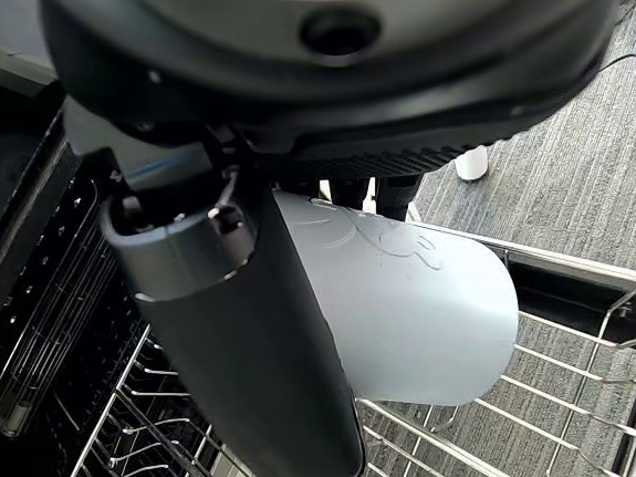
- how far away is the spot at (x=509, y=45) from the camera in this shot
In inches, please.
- approx. 1.7 inches
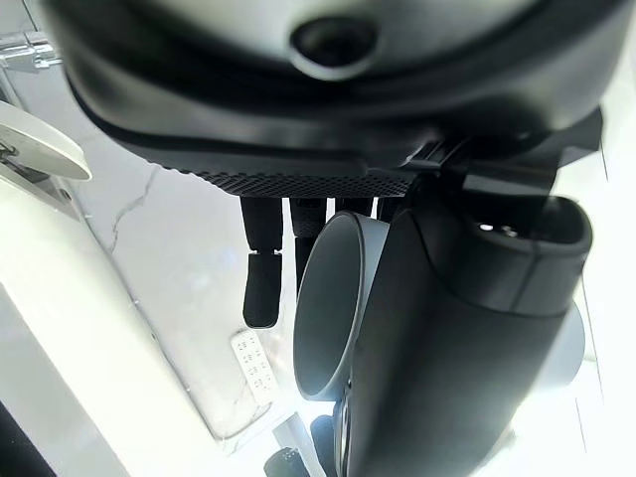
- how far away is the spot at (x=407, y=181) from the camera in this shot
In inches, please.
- approx. 3.6 inches
